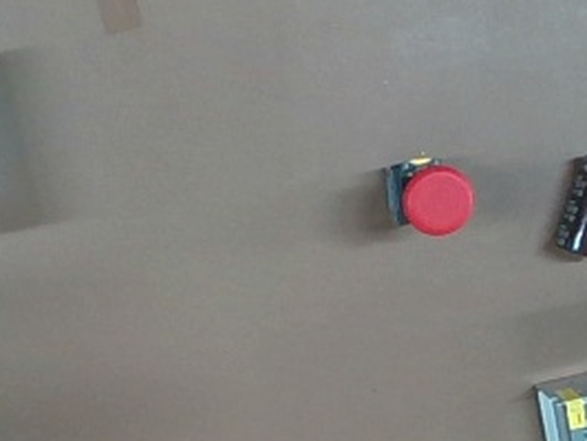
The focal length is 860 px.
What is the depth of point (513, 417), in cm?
56.4
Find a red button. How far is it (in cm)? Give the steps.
Position in the image: (440, 190)
Endpoints: (402, 200), (473, 200)
Size in pixels = 473 − 402 = 71 px
Real size ≈ 3.9 cm
Depth = focal length × real size ÷ size in pixels = 860 × 3.9 ÷ 71 = 47.2 cm
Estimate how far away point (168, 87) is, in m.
0.54
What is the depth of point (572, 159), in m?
0.54
